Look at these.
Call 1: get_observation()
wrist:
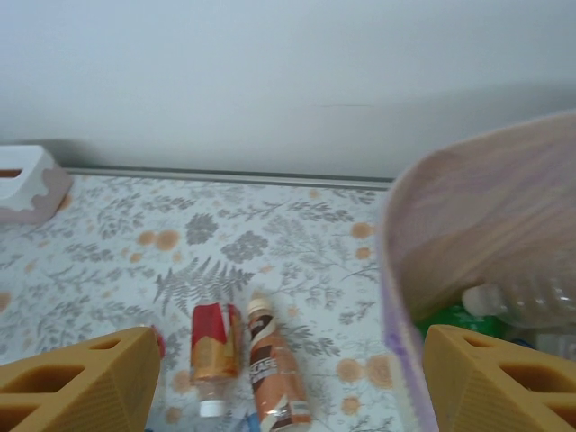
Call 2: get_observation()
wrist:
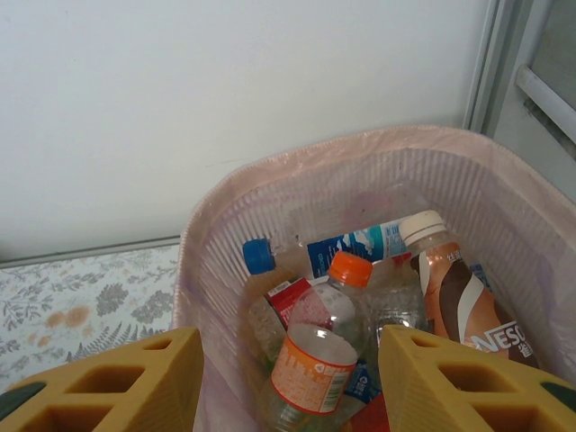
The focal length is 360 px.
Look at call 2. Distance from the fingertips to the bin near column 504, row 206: 22 cm.
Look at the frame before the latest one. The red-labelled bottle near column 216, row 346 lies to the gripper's left.
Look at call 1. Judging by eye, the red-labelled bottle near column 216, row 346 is 42 cm from the camera.
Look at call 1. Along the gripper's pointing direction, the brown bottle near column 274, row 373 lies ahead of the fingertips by 21 cm.
